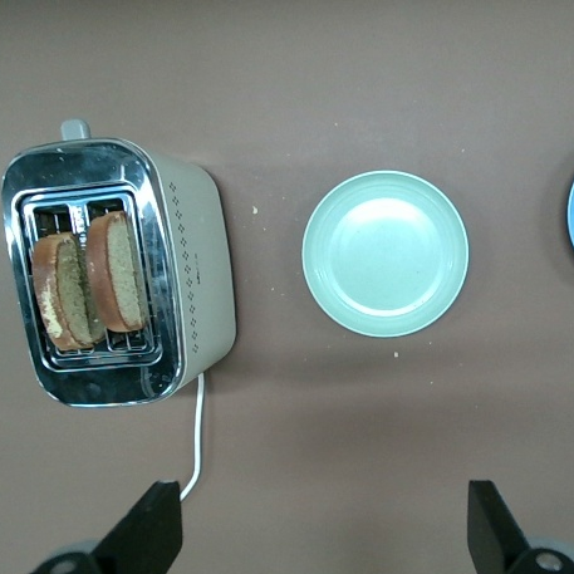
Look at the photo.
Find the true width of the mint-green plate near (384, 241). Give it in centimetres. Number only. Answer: 19.7
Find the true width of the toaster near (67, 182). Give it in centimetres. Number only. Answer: 21.7
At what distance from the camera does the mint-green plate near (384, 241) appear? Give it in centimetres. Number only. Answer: 59.8
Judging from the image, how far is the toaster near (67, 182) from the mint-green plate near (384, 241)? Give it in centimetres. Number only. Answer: 33.9
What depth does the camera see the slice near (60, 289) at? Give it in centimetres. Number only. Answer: 41.1
